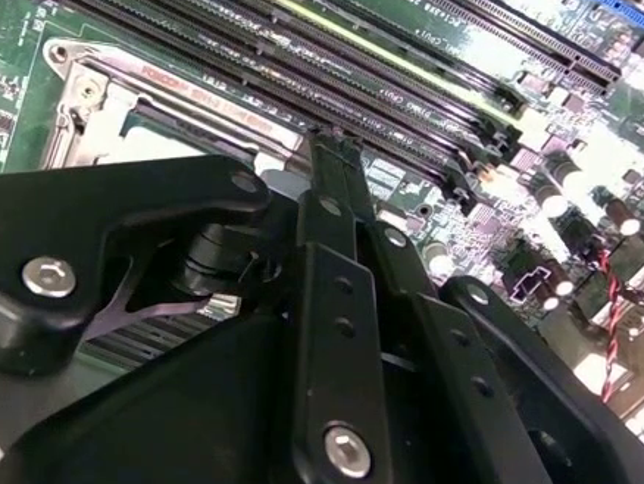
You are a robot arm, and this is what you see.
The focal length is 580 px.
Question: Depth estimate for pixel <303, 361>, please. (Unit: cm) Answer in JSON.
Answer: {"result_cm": 7.5}

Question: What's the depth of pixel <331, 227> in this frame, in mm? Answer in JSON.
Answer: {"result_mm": 114}

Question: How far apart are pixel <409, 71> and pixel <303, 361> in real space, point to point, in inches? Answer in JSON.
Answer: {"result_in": 4.7}

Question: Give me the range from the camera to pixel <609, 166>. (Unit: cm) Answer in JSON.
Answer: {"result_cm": 19.1}

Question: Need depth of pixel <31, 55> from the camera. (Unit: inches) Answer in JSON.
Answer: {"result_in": 6.5}

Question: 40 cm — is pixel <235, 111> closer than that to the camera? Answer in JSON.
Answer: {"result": true}

